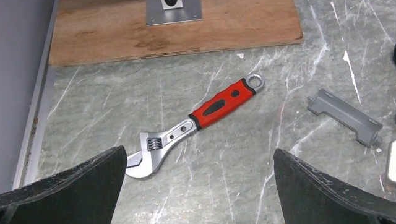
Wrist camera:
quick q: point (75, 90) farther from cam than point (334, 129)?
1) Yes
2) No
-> 1
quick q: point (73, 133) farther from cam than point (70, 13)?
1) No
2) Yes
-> 1
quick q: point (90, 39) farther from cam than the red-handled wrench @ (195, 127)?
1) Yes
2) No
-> 1
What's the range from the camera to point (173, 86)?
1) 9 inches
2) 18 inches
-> 2
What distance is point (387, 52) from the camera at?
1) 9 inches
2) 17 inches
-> 2
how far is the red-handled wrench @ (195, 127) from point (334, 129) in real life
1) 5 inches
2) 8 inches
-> 2
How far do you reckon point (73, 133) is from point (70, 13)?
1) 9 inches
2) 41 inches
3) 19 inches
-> 1
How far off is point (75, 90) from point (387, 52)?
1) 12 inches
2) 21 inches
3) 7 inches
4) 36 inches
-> 2
